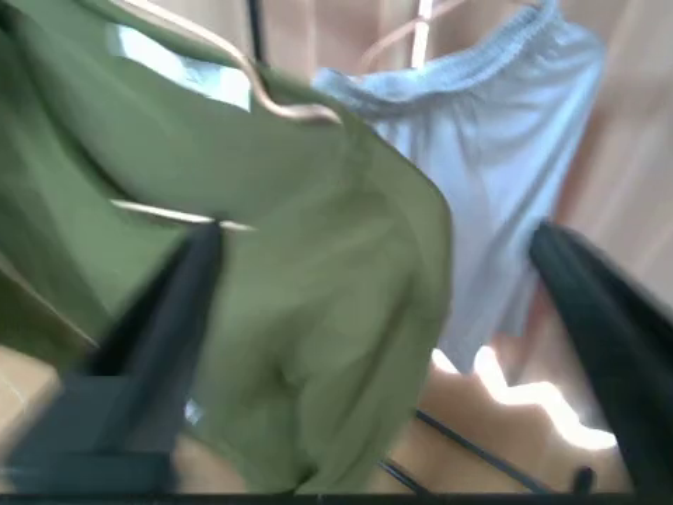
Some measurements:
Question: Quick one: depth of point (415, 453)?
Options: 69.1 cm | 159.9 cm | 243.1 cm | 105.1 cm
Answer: 105.1 cm

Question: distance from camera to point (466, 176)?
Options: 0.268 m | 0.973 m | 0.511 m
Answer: 0.511 m

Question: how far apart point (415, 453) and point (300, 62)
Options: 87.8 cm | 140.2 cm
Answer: 87.8 cm

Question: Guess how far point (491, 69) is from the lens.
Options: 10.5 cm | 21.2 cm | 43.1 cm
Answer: 43.1 cm

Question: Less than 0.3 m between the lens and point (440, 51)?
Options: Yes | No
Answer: No

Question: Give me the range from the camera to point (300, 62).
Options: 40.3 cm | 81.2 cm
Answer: 81.2 cm

